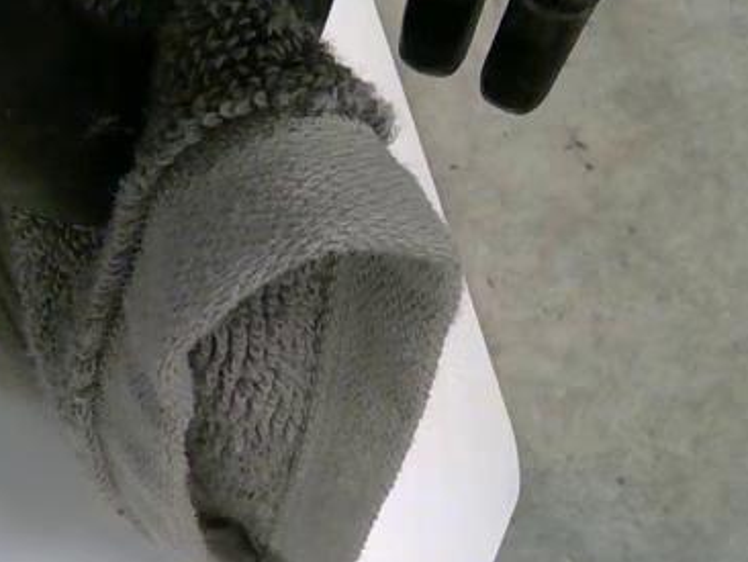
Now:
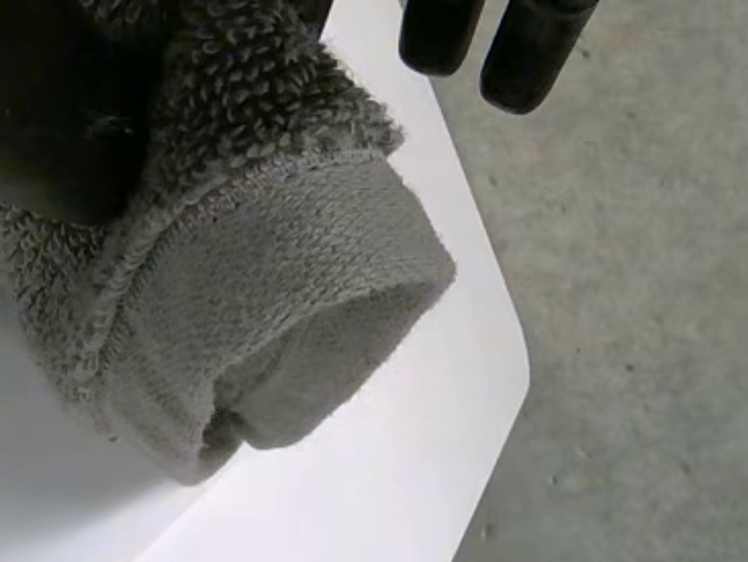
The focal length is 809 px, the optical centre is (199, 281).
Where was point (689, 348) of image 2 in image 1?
[681, 465]
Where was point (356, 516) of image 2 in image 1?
out of view
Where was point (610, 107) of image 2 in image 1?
[610, 220]
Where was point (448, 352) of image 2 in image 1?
[445, 464]
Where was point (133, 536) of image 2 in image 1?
out of view
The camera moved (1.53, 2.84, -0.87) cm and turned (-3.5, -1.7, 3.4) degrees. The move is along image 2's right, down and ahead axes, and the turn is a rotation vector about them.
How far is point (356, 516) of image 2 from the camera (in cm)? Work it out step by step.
Same point in image 1: out of view, so can't triangulate
Depth by eye ≈ 34.9 cm
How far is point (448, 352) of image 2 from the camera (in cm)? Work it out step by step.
Same point in image 1: (445, 464)
Lens distortion: small
With the camera's turn undone = (445, 464) rotated by (3.5, 1.7, -3.4) degrees = (477, 399)
Disparity in y = 399 − 352 = 47 px
Pixels from centre = 399 − 281 = 118 px
Depth = (focal length × move down − pixels from centre × move ahead) / disparity = (809 × 2.84 − 118 × (-0.87)) / 47 = (2297.56 − (-102.66)) / 47 = 2400.22 / 47 = 51.1 cm
